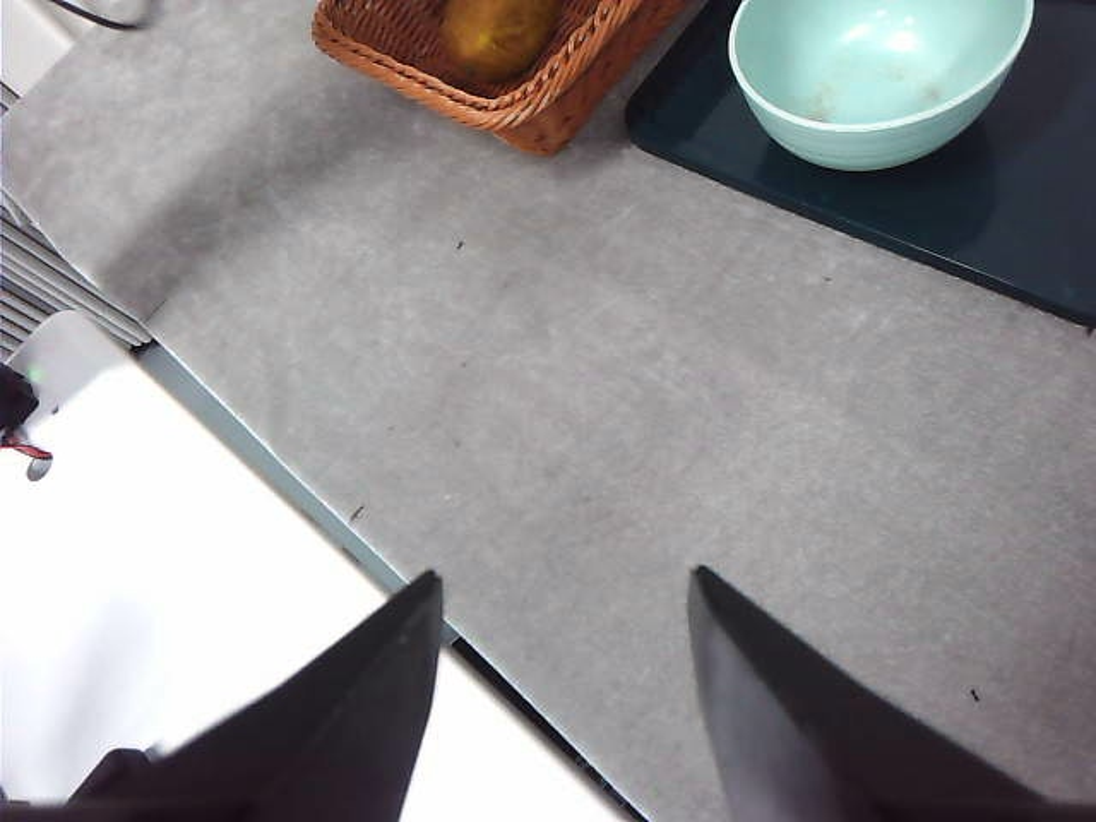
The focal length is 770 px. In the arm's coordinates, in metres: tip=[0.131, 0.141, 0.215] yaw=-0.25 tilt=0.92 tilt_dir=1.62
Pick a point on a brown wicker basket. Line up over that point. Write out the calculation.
Brown wicker basket: at (619, 29)
Going straight down, the gripper lands at: (753, 726)
Error right in the image ≈ -0.022 m
Error up in the image ≈ 0.326 m
Image right, in the arm's axes = (cos(yaw), sin(yaw)) = (cos(-0.25), sin(-0.25)) = (0.969, -0.247)
Image up, in the arm's axes = (-sin(yaw), cos(yaw)) = (0.247, 0.969)
Move = error right * image right + error up * image up = -0.022 * (0.969, -0.247) + 0.326 * (0.247, 0.969) = (0.059, 0.321) m
Goal = tip + move = (0.131, 0.141) + (0.059, 0.321) = (0.190, 0.462) m
Distance to move = sqrt(0.059^2 + 0.321^2) = 0.326 m
Lined up already (within 0.02 m)? 0.326 >= 0.02, so no
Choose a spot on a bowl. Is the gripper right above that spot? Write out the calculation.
Bowl: at (858, 84)
Going straight down, the gripper lands at: (753, 726)
Error right in the image ≈ 0.086 m
Error up in the image ≈ 0.290 m
Image right, in the arm's axes = (cos(yaw), sin(yaw)) = (cos(-0.25), sin(-0.25)) = (0.969, -0.247)
Image up, in the arm's axes = (-sin(yaw), cos(yaw)) = (0.247, 0.969)
Move = error right * image right + error up * image up = 0.086 * (0.969, -0.247) + 0.290 * (0.247, 0.969) = (0.155, 0.260) m
Goal = tip + move = (0.131, 0.141) + (0.155, 0.260) = (0.286, 0.401) m
Distance to move = sqrt(0.155^2 + 0.260^2) = 0.303 m
Lined up (within 0.02 m)? 0.303 >= 0.02, so no
